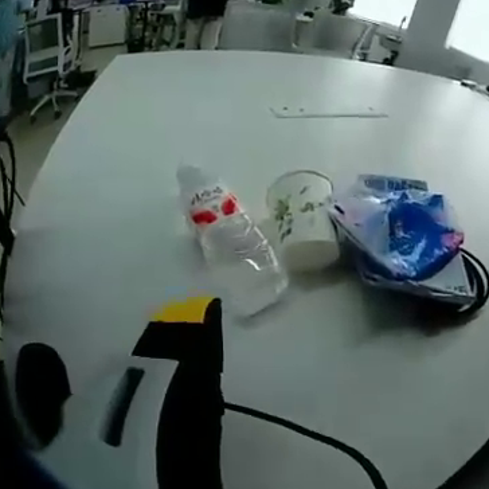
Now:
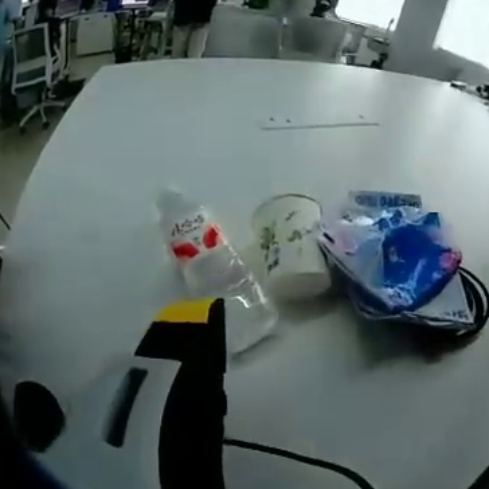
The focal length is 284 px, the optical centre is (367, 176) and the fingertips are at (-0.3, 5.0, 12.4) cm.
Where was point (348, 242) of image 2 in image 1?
[357, 214]
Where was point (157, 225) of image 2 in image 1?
[175, 198]
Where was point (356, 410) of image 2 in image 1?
[359, 376]
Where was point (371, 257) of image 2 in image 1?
[377, 227]
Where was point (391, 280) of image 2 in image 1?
[396, 252]
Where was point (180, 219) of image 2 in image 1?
[200, 190]
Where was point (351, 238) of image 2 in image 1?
[360, 211]
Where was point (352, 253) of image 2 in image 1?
[361, 224]
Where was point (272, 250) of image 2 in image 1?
[285, 220]
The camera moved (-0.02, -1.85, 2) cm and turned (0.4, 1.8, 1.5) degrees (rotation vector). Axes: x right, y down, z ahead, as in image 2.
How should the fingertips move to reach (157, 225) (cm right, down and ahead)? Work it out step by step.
In image 1: (175, 198)
Lens distortion: too large to triangulate
Estimated depth ≈ 24.5 cm
Right of the camera ≈ -23.1 cm
Down from the camera ≈ 5.3 cm
Offset = (right, down, depth) − fingertips = (-23.1, 5.3, 24.5) − (-0.3, 5.0, 12.4) = (-22.8, 0.3, 12.1) cm
If I closed now, would that point be between the fingertips? no
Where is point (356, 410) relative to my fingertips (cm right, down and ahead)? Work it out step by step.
In image 1: (359, 376)
Lens distortion: too large to triangulate
Estimated depth ≈ 16.1 cm
Right of the camera ≈ -0.9 cm
Down from the camera ≈ 17.8 cm
Offset = (right, down, depth) − fingertips = (-0.9, 17.8, 16.1) − (-0.3, 5.0, 12.4) = (-0.6, 12.8, 3.7) cm
If I closed now, would that point be between the fingertips? no
